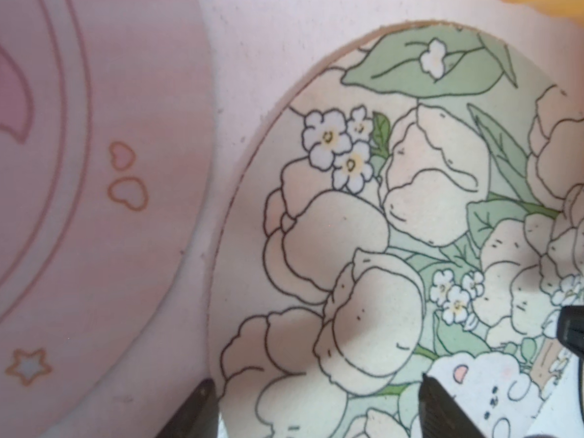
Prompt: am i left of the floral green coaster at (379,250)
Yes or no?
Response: yes

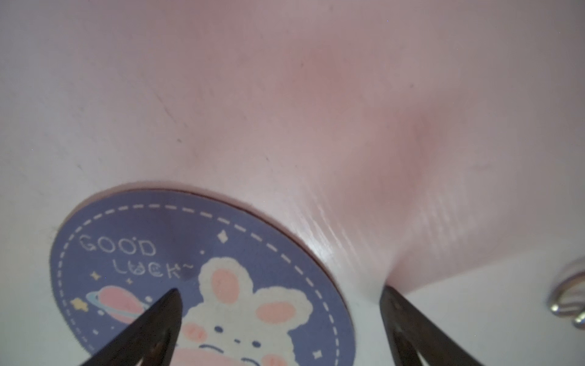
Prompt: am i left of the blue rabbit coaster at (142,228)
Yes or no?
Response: no

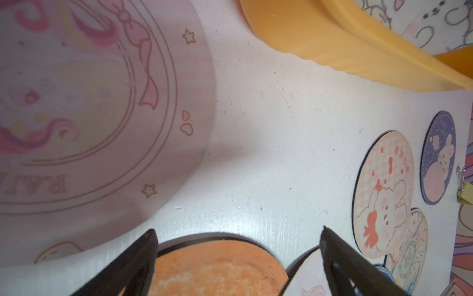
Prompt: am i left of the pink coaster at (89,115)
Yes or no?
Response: no

